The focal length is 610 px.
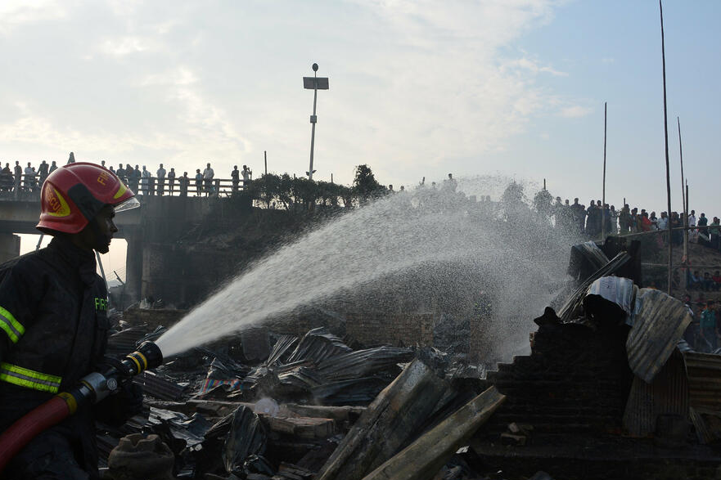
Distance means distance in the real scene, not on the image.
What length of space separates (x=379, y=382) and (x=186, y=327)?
2.92m

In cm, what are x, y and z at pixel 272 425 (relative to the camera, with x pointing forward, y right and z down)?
(644, -94, 198)

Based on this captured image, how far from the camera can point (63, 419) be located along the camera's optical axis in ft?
9.26

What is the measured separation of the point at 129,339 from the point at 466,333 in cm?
875

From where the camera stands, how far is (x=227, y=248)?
26.7 metres

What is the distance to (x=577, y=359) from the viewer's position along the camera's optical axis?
5429 mm

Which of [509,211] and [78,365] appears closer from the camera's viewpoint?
[78,365]

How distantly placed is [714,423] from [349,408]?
385 centimetres

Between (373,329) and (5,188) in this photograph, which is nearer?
(373,329)

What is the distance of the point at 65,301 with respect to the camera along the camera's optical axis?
2.86m

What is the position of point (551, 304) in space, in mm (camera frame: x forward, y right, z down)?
(8123, 2562, 870)

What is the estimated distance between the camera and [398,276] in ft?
59.6

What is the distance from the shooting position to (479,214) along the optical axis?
16601mm

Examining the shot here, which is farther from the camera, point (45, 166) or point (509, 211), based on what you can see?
point (45, 166)

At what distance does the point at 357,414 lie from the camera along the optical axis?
7.20 meters

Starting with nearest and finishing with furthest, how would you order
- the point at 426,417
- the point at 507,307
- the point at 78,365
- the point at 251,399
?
the point at 78,365 < the point at 426,417 < the point at 251,399 < the point at 507,307

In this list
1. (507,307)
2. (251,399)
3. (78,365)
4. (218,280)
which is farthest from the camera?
(218,280)

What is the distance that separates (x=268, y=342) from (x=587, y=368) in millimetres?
10142

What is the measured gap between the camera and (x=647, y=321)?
516cm

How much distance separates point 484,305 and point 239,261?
12700 mm

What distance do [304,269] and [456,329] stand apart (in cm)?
490

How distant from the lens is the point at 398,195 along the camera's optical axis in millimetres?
20344

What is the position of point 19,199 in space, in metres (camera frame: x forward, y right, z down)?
(28.38, -15.91, -1.90)
